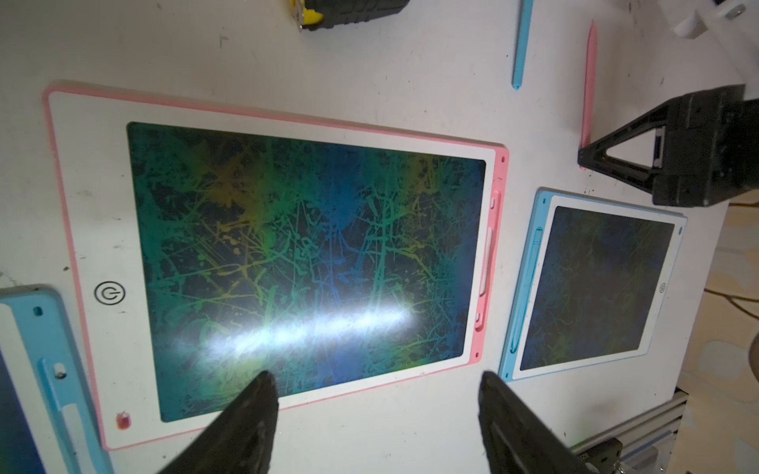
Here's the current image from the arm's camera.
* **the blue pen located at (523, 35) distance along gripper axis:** 7.7 inches
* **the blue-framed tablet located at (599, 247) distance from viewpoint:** 11.7 inches
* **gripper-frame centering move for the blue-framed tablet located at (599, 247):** Right by 9.8 inches / down by 2.3 inches
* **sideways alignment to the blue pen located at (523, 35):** Right by 4.6 inches
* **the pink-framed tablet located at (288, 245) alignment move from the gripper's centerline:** Left by 2.3 inches / up by 0.1 inches
